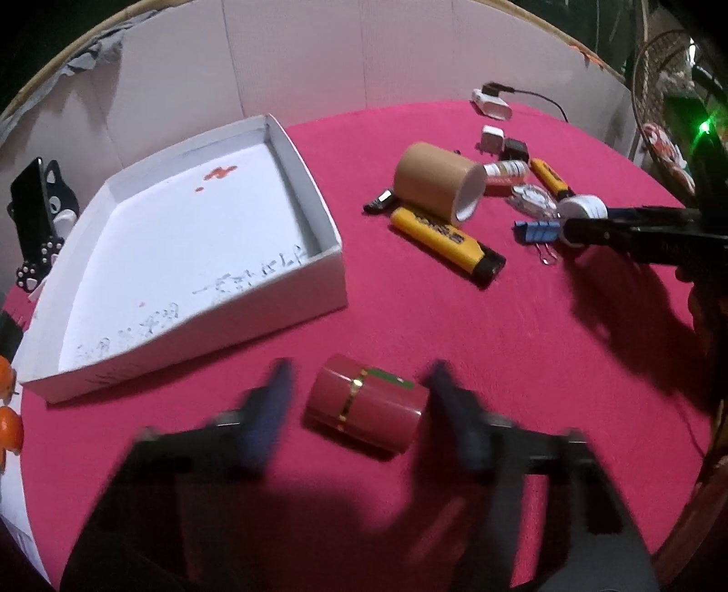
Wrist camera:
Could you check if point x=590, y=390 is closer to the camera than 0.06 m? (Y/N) N.
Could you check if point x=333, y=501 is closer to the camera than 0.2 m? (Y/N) Y.
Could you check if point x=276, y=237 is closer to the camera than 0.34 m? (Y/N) Y.
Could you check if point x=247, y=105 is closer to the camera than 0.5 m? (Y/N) Y.
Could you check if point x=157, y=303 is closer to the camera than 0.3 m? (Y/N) Y.
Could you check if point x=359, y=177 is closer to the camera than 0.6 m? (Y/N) Y.
